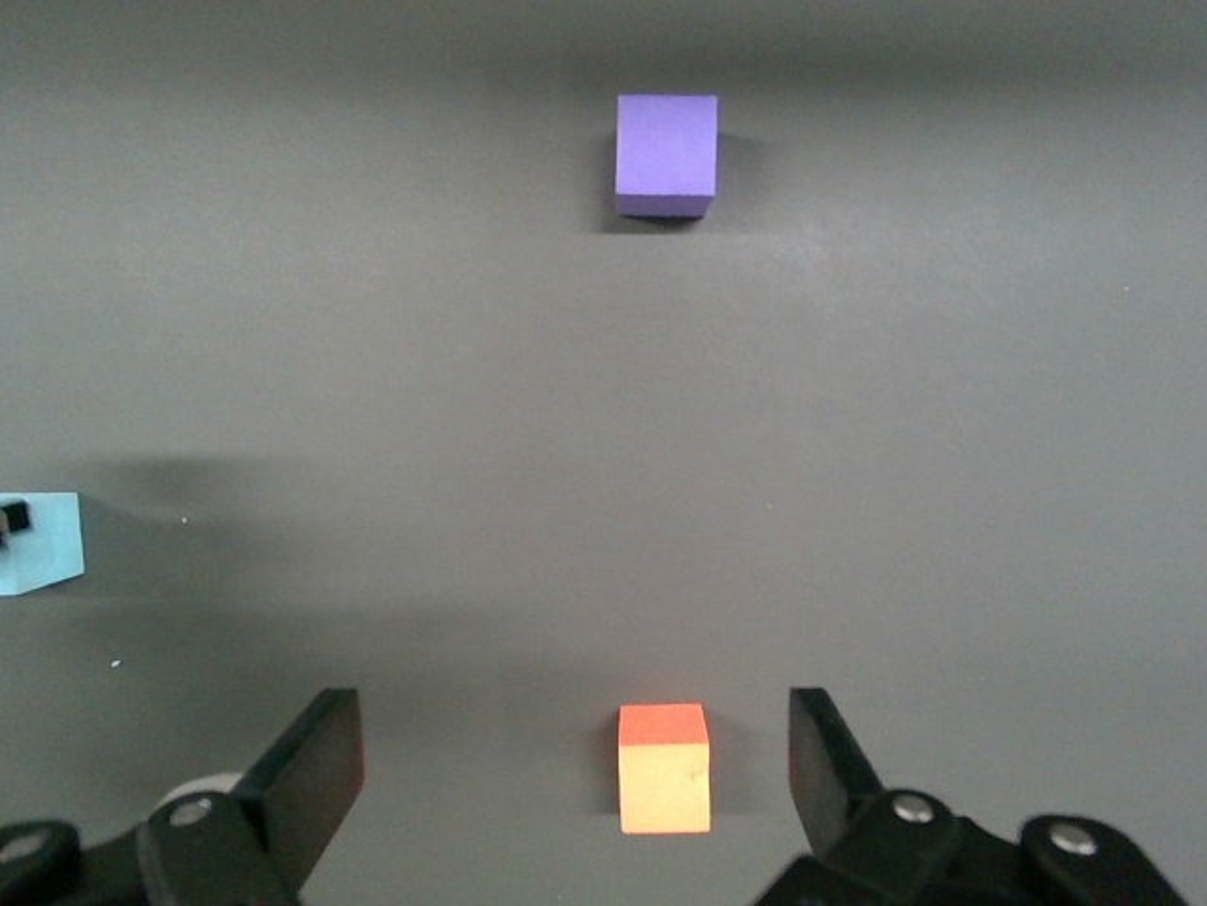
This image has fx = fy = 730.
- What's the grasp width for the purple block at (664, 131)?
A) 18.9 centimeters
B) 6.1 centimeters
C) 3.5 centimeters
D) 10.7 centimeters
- B)
